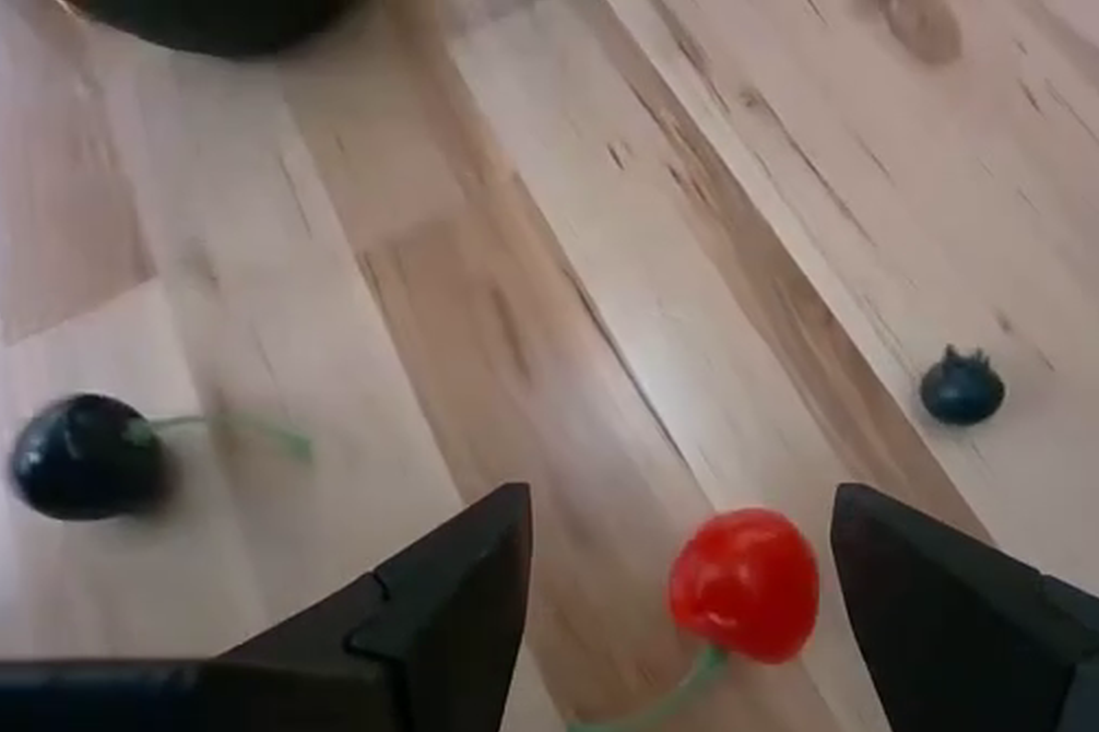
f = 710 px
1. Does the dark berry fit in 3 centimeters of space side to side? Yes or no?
yes
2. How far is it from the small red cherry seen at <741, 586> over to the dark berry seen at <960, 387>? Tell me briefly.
Straight line: 5.9 centimeters.
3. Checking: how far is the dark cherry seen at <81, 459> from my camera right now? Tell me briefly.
About 13.5 centimeters from the camera.
